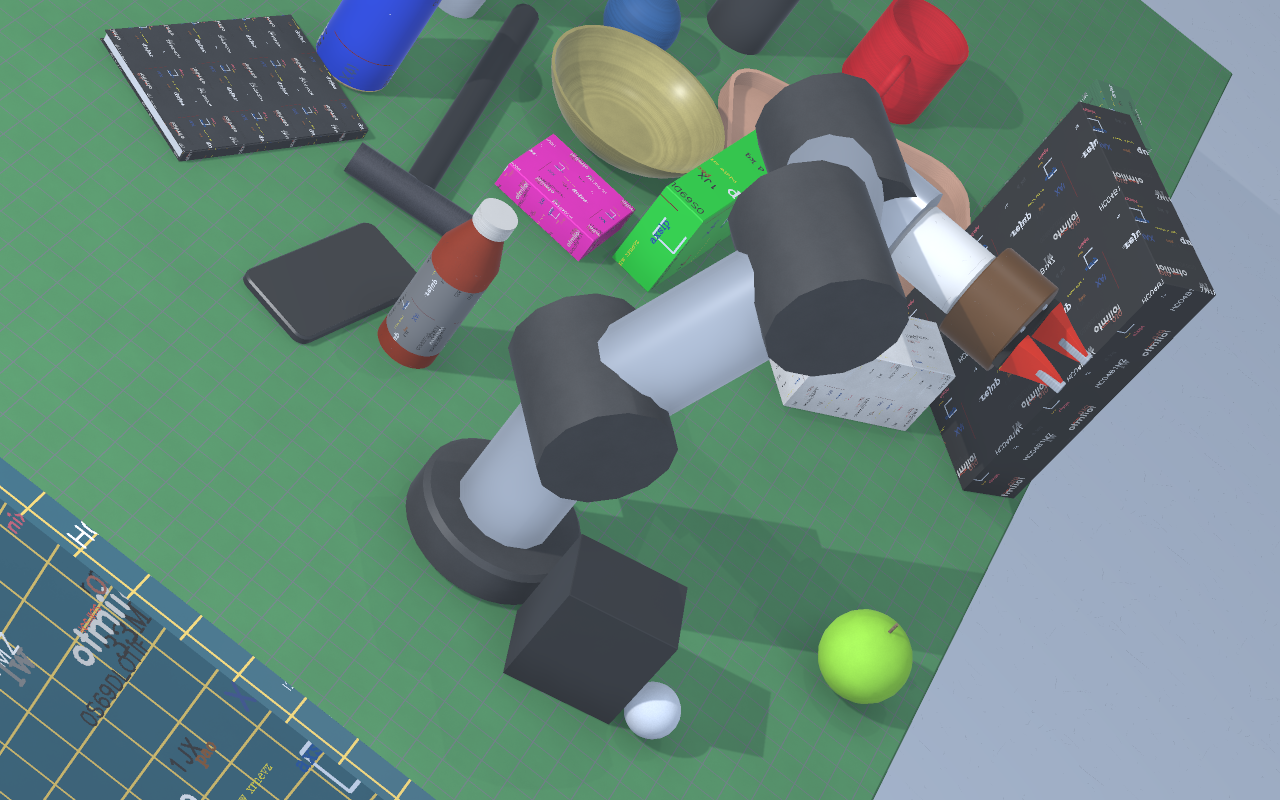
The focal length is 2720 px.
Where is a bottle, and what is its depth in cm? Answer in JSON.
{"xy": [447, 286], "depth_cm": 195.7}
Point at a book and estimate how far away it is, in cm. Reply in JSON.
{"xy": [233, 86], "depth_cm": 209.7}
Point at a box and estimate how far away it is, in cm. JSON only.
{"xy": [1107, 293], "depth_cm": 215.6}
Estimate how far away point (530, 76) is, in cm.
232.7
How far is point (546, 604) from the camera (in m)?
1.85
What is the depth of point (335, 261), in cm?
203.3
